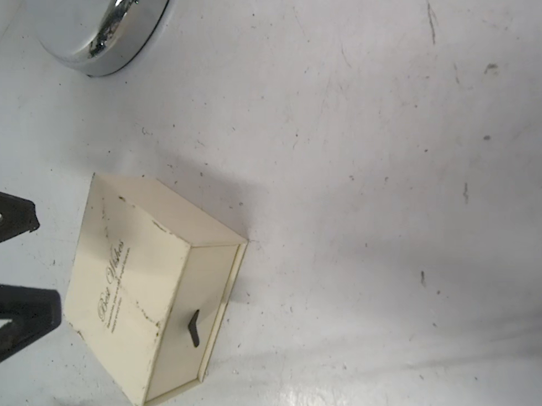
Query: Now determine: the spot at pixel (515, 181) or the spot at pixel (375, 195), which is farther from the camera? Tell me briefly.
Result: My answer is the spot at pixel (375, 195).
Query: Now determine: the spot at pixel (416, 239) or the spot at pixel (311, 220), which is farther from the camera? Tell me briefly.
Result: My answer is the spot at pixel (311, 220).
Query: Now determine: the spot at pixel (340, 131) or the table near (479, 180), which is farther from the camera? Tell me briefly.
Result: My answer is the spot at pixel (340, 131).
Query: Now determine: the spot at pixel (458, 274) or the spot at pixel (131, 294), which is farther from the camera? Tell me briefly.
Result: My answer is the spot at pixel (131, 294).
